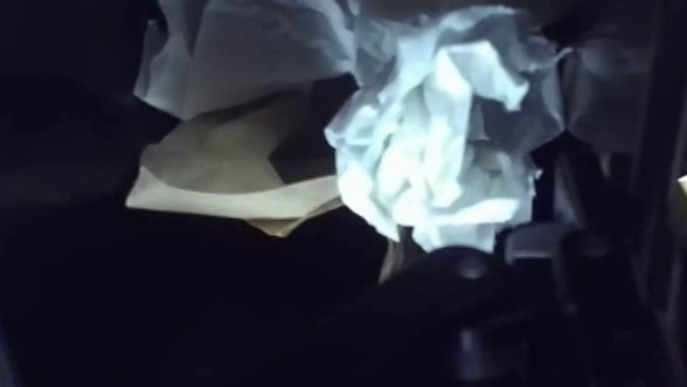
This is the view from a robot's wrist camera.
<question>Distance from camera: which is greater, the point at x=413, y=345 or the point at x=608, y=174?</question>
<answer>the point at x=608, y=174</answer>
<question>Which one is farther, camera-wise: the point at x=618, y=197 or the point at x=460, y=360?</question>
<answer>the point at x=618, y=197</answer>
<question>depth check: the point at x=563, y=225 vs the point at x=369, y=357, which is farther</question>
<answer>the point at x=563, y=225</answer>
<question>Please estimate how far the point at x=608, y=174 lies from the point at x=413, y=345. A rough figure will do.</question>
<answer>6 cm</answer>
<question>How far back from the lens is the point at x=611, y=308? A rough figure will do.</question>
<answer>10 cm</answer>
<question>what is distance between the point at x=369, y=357 and the point at x=618, y=197
A rough figure will do.</question>
<answer>6 cm</answer>
